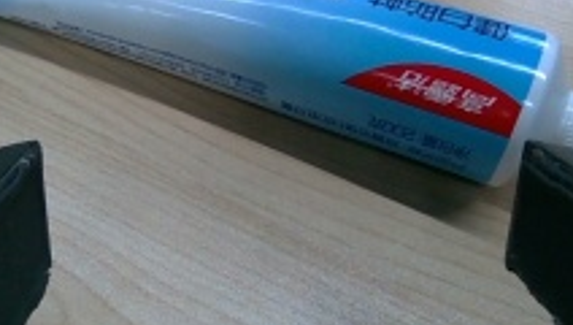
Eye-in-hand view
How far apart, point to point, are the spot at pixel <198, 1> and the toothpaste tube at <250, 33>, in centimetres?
1.7 centimetres
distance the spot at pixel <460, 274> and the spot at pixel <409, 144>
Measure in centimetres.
3.2 centimetres
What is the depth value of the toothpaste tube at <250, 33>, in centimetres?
14.3 centimetres
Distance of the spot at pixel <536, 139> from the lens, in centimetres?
13.3 centimetres
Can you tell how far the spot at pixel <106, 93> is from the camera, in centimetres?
16.5 centimetres
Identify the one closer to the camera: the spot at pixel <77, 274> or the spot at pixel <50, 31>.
the spot at pixel <77, 274>
